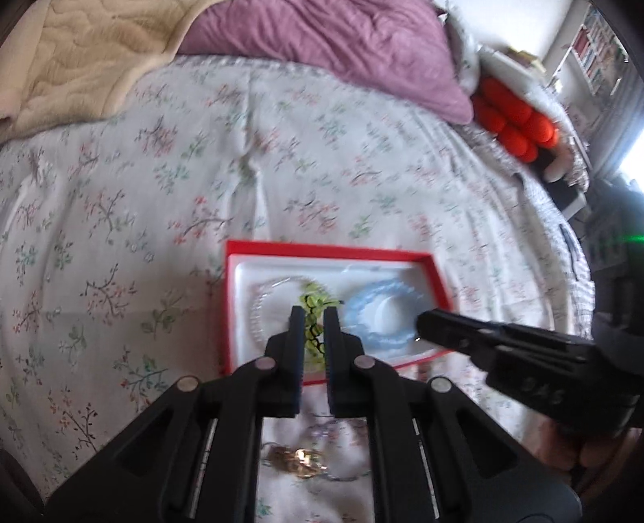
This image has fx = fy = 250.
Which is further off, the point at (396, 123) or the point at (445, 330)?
the point at (396, 123)
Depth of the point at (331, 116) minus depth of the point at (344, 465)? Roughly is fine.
about 160 mm
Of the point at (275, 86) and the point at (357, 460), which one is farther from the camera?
the point at (275, 86)
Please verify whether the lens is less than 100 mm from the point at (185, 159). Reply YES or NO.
NO
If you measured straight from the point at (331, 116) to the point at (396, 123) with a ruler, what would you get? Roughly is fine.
about 134 mm
